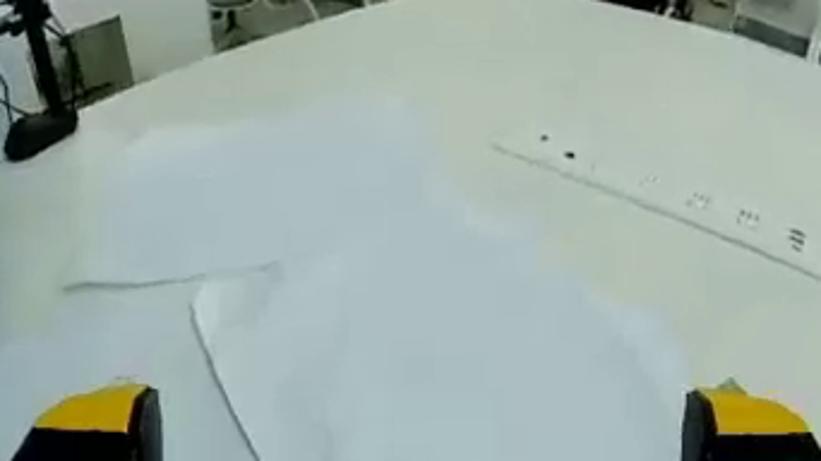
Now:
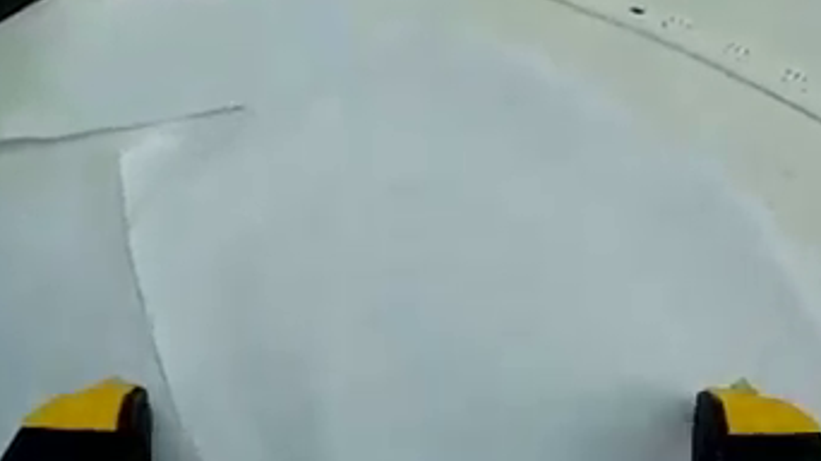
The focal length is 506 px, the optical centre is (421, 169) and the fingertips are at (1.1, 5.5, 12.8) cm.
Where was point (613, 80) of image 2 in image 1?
[545, 224]
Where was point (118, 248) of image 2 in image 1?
[210, 381]
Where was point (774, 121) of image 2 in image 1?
[678, 245]
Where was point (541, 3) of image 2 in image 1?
[493, 155]
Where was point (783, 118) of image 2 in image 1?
[687, 241]
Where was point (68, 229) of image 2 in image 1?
[161, 362]
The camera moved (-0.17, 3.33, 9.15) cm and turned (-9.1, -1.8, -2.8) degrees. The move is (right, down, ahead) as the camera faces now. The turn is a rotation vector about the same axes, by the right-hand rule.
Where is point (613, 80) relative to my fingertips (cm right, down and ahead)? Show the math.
In image 1: (545, 224)
Lens distortion: too large to triangulate
Estimated depth ≈ 22.9 cm
Right of the camera ≈ 9.3 cm
Down from the camera ≈ -4.3 cm
Offset = (right, down, depth) − fingertips = (9.3, -4.3, 22.9) − (1.1, 5.5, 12.8) = (8.2, -9.8, 10.1) cm
Between the fingers? no
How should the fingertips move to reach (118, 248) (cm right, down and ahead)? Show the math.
In image 1: (210, 381)
Lens distortion: large, but it mostly cancels out here
Without the rotation = (210, 381) rotated by (9.1, 1.8, 2.8) degrees = (231, 280)
Disparity in x = 231 − 118 = 113 px
Pixels from centre = 231 − 421 = -190 px
Depth = (focal length × move right − pixels from centre × move ahead) ÷ disparity = (506 × (-0.17) − (-190) × 9.15) ÷ 113 = (-86.02 − (-1738.5)) ÷ 113 = 1652.48 ÷ 113 = 14.6 cm
Right of the camera ≈ -10.1 cm
Down from the camera ≈ 2.7 cm
Offset = (right, down, depth) − fingertips = (-10.1, 2.7, 14.6) − (1.1, 5.5, 12.8) = (-11.2, -2.8, 1.8) cm
Between the fingers? no
